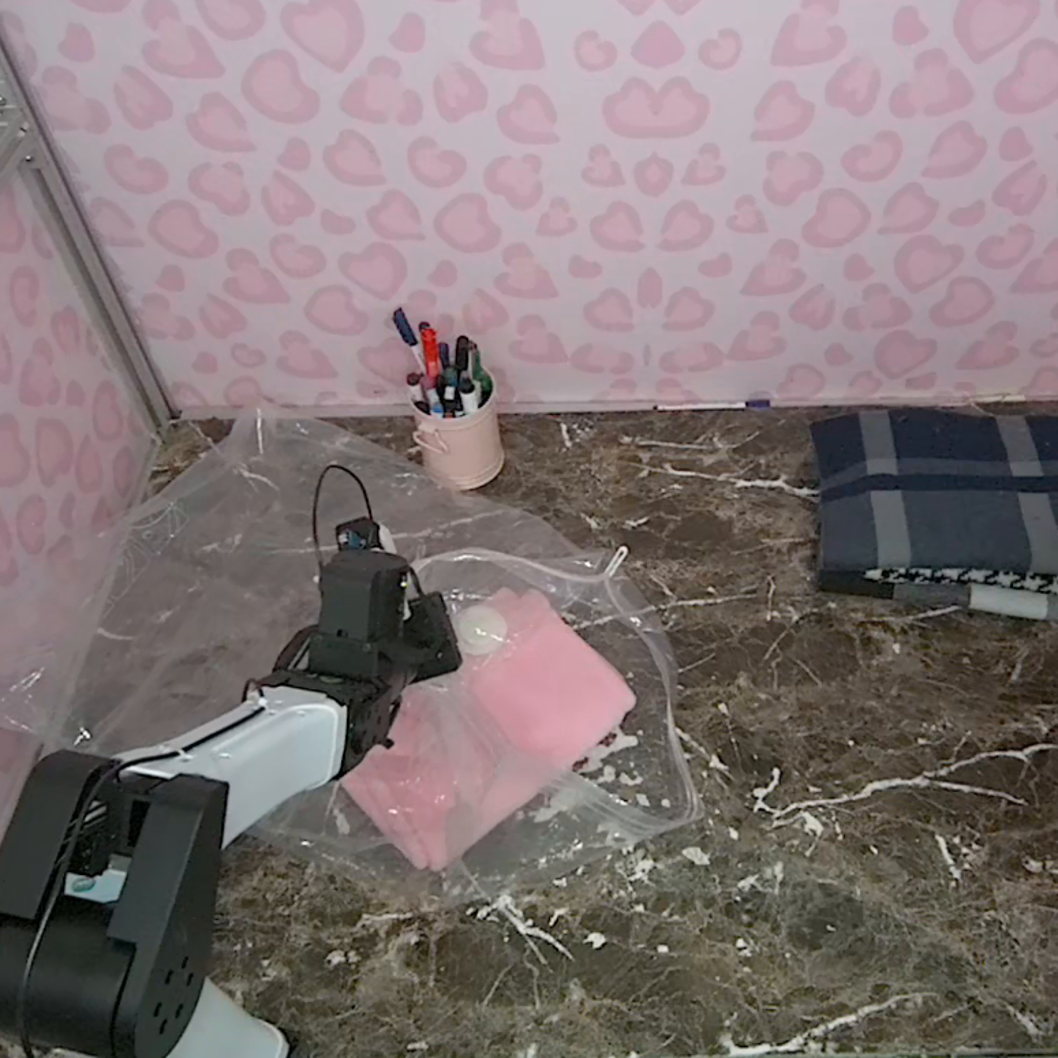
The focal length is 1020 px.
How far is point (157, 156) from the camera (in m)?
1.02
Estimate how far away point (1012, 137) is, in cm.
101.1
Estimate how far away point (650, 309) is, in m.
1.17
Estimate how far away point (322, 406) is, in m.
1.27
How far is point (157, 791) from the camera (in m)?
0.51
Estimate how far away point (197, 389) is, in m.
1.26
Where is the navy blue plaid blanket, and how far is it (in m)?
(994, 489), 1.037 m
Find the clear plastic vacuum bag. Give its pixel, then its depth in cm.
(550, 732), 95.7 cm
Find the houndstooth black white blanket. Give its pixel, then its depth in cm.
(1042, 583), 101.2 cm
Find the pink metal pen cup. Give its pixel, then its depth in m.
(467, 455), 1.125 m
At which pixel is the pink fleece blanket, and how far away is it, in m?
(530, 698), 0.973 m
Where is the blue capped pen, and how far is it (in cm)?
(399, 317), 108.8 cm
